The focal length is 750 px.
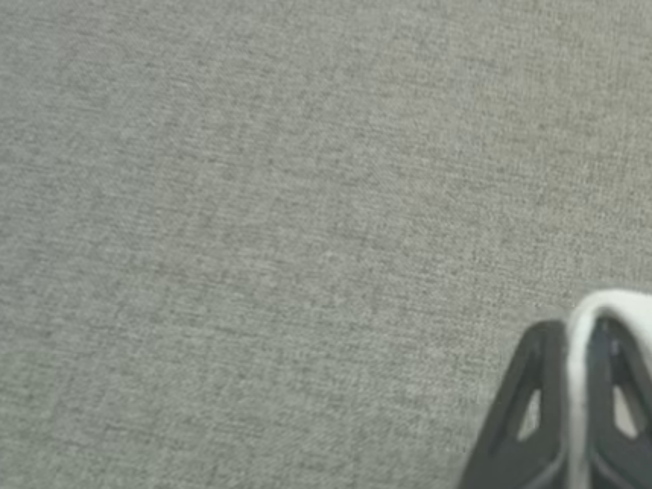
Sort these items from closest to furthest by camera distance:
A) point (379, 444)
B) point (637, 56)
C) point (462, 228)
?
point (379, 444)
point (462, 228)
point (637, 56)

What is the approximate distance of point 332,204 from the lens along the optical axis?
18.6 cm

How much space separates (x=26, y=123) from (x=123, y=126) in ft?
0.076

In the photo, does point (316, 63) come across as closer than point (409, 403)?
No

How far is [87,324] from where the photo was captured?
0.175m

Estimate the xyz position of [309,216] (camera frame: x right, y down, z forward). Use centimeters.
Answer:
(-0.3, -0.7, 18.5)

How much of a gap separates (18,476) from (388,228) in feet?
0.291

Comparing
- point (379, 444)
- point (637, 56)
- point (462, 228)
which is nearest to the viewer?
point (379, 444)

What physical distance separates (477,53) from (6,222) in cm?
12.5

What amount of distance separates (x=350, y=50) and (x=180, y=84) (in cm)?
4.5

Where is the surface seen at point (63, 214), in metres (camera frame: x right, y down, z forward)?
(-0.057, -0.006, 0.193)

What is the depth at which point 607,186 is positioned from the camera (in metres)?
0.181

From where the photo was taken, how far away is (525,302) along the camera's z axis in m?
0.164

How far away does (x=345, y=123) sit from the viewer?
0.662 feet

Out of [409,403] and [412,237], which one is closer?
[409,403]

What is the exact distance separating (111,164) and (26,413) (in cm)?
6.4

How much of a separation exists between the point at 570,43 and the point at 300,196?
0.309 feet

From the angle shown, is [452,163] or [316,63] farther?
[316,63]

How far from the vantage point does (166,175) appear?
0.644 feet

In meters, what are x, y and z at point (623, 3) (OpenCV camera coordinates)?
(0.092, -0.078, 0.225)

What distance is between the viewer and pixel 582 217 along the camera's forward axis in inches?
6.93

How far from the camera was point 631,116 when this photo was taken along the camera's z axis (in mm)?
194

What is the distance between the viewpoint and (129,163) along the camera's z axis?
0.200m
